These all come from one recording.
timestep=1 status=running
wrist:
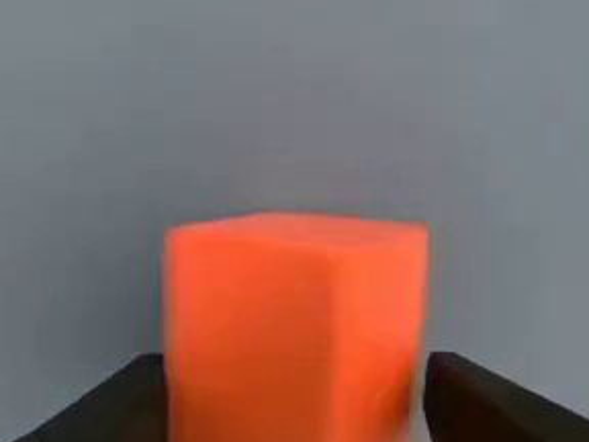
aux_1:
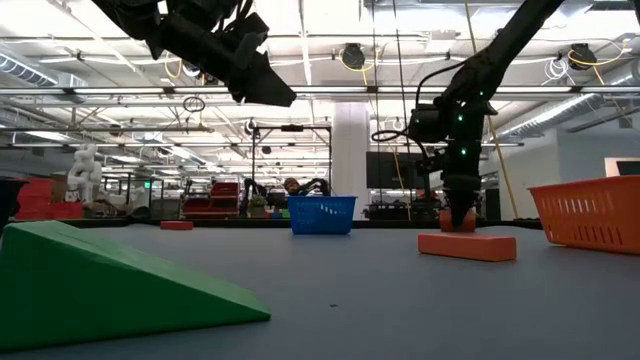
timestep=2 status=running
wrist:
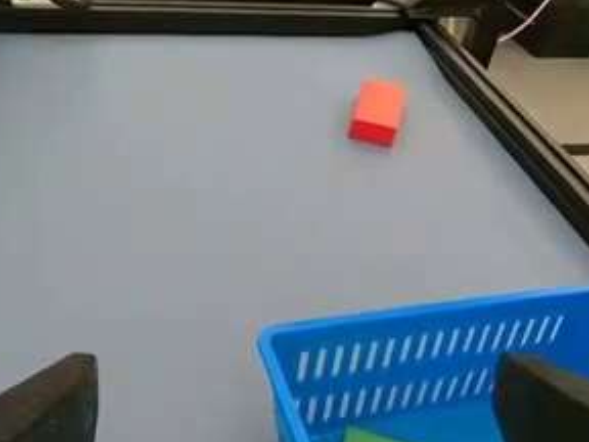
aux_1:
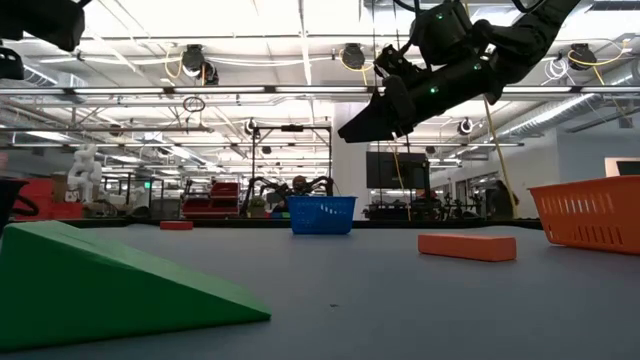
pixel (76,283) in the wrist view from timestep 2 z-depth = 30.2 cm
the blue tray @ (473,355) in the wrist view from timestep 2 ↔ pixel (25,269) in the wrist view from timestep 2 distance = 20.5 cm
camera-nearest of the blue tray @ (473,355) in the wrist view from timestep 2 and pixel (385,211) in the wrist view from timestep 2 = the blue tray @ (473,355) in the wrist view from timestep 2
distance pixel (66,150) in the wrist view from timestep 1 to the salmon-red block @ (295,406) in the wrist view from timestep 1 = 5.4 cm
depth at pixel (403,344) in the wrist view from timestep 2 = 25.1 cm
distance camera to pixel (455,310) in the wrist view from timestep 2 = 25.1 cm
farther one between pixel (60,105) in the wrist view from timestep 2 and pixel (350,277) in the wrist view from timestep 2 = pixel (60,105) in the wrist view from timestep 2
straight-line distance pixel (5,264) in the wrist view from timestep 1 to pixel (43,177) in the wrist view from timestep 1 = 1.6 cm
